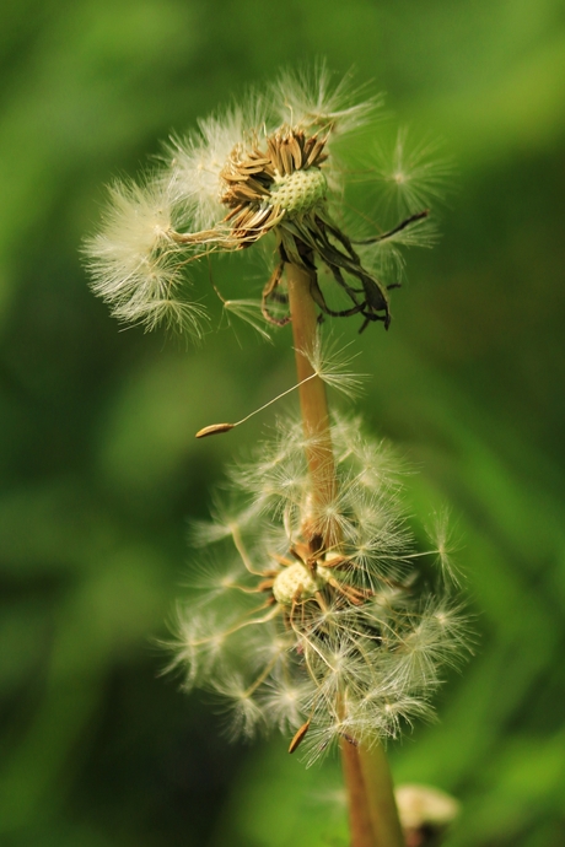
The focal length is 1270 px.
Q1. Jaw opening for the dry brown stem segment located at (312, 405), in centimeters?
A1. Best guess: 0.2 cm.

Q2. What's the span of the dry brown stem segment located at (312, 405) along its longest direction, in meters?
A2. close to 0.027 m

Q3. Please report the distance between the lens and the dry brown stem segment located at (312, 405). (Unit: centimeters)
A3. Approximately 12.0 cm.

